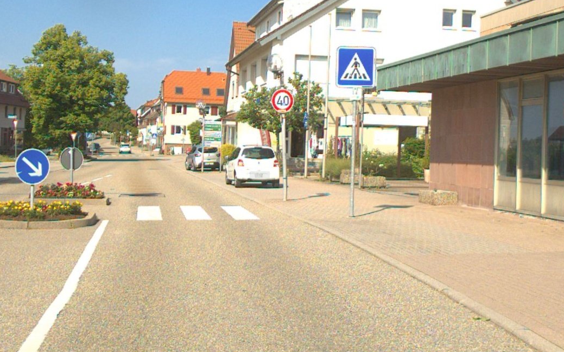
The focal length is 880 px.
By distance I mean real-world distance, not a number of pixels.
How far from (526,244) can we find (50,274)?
7.04 meters

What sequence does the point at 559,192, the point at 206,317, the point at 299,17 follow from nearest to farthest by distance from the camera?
the point at 206,317 → the point at 559,192 → the point at 299,17

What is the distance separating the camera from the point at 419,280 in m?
10.0

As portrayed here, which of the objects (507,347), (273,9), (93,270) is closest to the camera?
(507,347)

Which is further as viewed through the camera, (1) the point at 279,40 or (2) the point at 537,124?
(1) the point at 279,40

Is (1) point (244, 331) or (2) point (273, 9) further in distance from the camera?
(2) point (273, 9)

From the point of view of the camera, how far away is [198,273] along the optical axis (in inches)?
411

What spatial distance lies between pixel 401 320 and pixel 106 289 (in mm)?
3261

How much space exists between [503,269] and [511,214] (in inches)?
335

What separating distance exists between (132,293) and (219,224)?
7848mm

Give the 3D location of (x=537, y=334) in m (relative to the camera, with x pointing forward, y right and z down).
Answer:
(7.08, 2.03, 1.20)

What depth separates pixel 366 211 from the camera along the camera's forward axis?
19614mm

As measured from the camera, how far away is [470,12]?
161 ft

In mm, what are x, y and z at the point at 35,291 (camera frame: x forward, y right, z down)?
(9091, -2566, 1144)

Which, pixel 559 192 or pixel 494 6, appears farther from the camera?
pixel 494 6

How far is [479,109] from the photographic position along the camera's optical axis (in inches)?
830

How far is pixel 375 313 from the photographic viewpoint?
8.12 m

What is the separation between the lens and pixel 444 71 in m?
19.9

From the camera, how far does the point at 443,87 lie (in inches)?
912

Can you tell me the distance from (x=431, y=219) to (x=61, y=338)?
39.0 ft

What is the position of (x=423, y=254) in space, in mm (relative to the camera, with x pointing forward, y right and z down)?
(12047, 1917, 1023)

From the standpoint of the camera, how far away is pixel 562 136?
18.3m

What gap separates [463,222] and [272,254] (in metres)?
5.84
